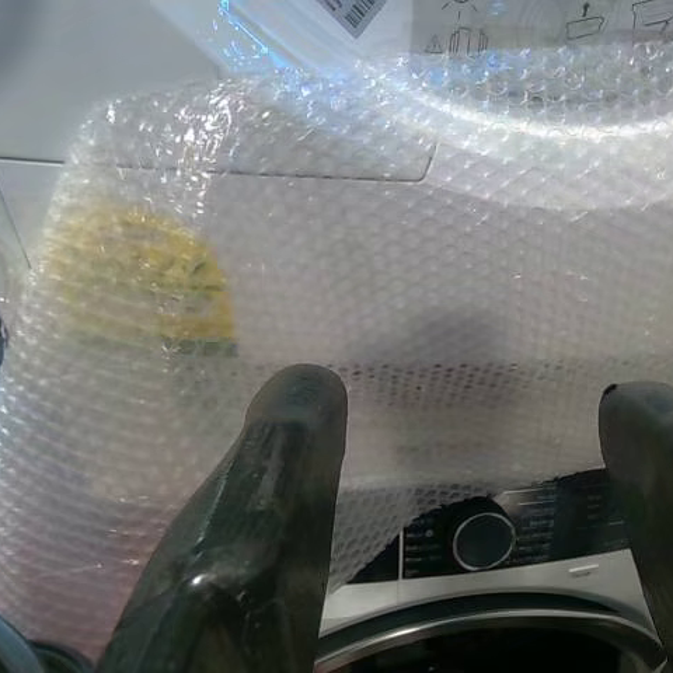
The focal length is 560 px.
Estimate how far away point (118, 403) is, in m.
0.26
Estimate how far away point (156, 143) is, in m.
0.22
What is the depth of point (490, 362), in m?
0.31
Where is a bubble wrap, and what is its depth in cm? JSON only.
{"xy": [495, 237], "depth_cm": 26.4}
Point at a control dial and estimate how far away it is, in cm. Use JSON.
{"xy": [483, 533], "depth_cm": 42.0}
